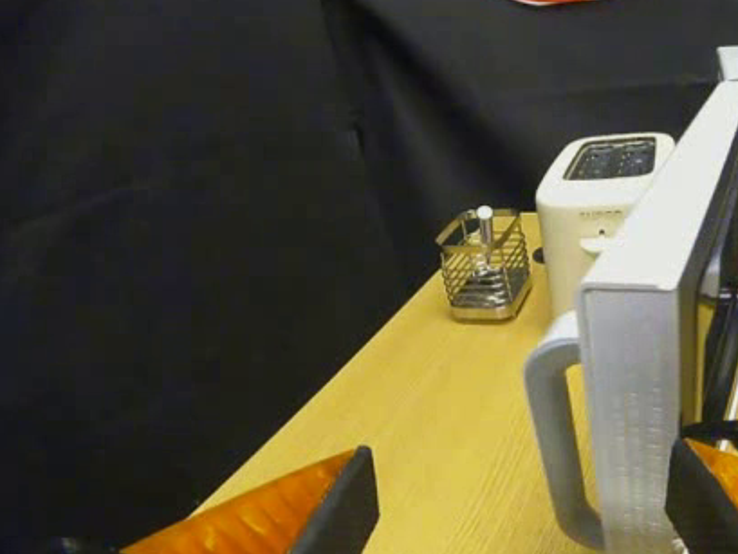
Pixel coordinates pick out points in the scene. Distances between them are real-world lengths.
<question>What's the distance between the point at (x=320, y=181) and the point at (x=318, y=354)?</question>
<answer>0.313 m.</answer>
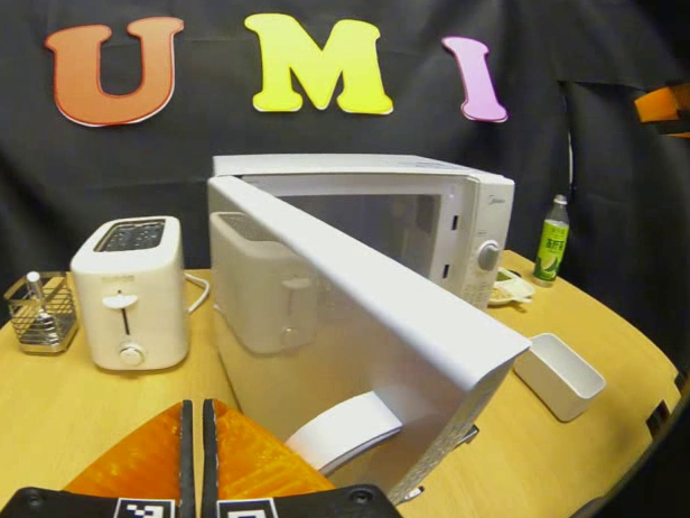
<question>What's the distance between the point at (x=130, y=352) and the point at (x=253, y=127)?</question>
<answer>0.595 m.</answer>
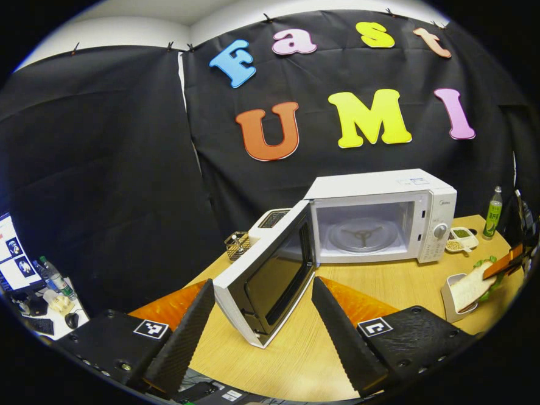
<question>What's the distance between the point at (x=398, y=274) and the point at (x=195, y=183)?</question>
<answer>0.938 m.</answer>
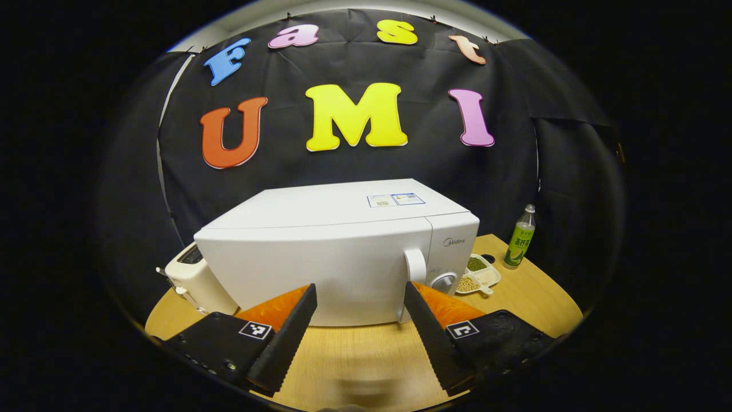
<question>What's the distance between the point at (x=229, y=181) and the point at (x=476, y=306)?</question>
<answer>0.849 m.</answer>
